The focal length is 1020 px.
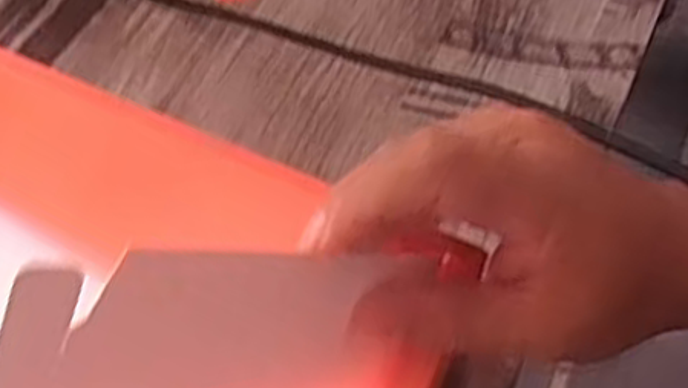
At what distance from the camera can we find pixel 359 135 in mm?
473

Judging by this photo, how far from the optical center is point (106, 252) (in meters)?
0.40

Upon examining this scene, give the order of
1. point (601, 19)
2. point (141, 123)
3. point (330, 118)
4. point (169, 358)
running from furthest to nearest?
point (601, 19)
point (330, 118)
point (141, 123)
point (169, 358)

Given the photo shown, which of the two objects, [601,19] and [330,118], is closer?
[330,118]

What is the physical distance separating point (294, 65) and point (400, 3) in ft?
0.24

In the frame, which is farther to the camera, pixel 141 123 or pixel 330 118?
pixel 330 118

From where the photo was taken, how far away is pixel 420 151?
28.8 cm

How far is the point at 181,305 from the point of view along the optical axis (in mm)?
273

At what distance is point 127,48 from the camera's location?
0.49 metres

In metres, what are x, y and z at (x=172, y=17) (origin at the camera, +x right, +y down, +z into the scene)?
(-0.086, -0.088, 0.504)

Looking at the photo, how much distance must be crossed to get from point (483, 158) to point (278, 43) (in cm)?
21.8

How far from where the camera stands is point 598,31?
524 mm

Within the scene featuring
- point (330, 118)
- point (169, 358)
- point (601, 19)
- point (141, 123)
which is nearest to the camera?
point (169, 358)

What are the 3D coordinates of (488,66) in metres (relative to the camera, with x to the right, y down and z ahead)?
(0.069, -0.062, 0.506)

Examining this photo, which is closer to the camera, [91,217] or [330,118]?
[91,217]

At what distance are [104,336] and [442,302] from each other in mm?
113

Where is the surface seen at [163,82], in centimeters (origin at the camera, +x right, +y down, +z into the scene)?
(-8.7, -5.4, 48.3)

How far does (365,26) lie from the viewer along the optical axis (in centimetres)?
51.4

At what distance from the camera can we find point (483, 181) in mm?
291

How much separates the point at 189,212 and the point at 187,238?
0.42 inches

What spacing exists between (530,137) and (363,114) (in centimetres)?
17.3

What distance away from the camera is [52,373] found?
248mm

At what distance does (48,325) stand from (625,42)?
1.194 ft
